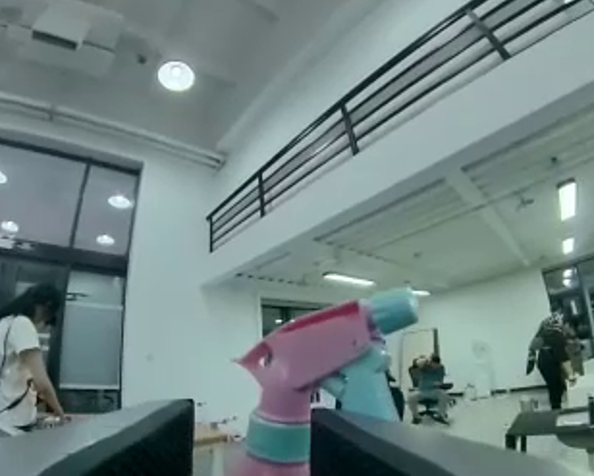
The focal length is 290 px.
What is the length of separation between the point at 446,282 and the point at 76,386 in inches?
245.21

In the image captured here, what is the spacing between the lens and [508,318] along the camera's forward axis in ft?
14.92

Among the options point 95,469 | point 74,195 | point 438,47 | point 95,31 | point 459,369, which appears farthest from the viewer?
point 459,369

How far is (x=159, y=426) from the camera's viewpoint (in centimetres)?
7.3

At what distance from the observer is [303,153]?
3.24m

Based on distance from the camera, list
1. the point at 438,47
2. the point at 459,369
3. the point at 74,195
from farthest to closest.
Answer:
the point at 459,369 → the point at 74,195 → the point at 438,47

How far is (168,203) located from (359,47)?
10.993 ft

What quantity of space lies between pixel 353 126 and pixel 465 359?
15.092ft

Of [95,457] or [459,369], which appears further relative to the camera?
[459,369]

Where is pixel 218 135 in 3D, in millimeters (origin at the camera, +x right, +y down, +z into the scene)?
(-1293, -1760, 4715)

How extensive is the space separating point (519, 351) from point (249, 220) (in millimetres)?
5009

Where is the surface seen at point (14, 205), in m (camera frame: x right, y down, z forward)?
(-3.825, -0.539, 2.897)

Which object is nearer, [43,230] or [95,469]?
[95,469]

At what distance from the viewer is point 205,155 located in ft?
15.13

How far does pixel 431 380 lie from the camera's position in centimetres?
417.0

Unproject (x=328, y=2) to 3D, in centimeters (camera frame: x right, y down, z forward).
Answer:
(47.5, -294.5, 316.3)

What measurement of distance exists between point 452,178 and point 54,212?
15.632 feet

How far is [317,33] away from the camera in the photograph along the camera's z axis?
10.784 feet

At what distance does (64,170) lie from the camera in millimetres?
3501

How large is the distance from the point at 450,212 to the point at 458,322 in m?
3.17

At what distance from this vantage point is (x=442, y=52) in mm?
2248

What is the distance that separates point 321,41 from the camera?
3.38 meters

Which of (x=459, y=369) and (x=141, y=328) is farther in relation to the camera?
(x=459, y=369)
